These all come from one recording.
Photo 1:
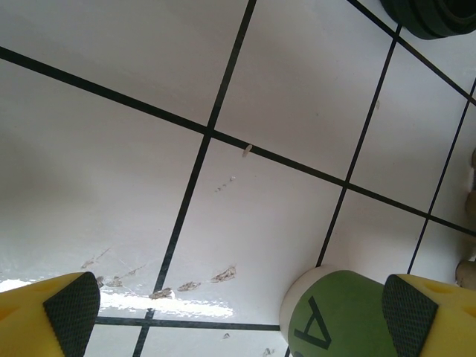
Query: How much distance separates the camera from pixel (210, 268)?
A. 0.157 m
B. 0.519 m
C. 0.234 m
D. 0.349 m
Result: A.
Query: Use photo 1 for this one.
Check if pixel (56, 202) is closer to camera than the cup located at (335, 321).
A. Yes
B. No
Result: A.
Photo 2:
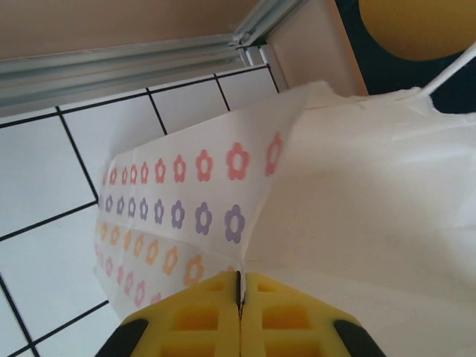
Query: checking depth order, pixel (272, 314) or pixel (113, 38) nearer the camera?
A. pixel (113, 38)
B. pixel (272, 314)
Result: B.
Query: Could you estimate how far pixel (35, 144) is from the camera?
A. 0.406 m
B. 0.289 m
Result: B.
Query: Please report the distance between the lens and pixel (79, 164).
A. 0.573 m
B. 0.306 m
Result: B.
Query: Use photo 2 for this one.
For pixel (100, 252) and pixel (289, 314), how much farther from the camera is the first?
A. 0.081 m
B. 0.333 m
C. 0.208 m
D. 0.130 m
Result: C.
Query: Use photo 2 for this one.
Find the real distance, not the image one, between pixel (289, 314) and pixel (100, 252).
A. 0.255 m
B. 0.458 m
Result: A.
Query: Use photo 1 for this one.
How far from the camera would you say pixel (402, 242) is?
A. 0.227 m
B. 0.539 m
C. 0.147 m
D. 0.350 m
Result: A.
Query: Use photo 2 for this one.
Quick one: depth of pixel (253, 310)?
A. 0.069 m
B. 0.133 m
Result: A.
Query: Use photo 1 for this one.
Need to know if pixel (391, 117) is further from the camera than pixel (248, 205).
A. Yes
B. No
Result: A.
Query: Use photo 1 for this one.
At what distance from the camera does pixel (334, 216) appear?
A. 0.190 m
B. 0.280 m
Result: A.
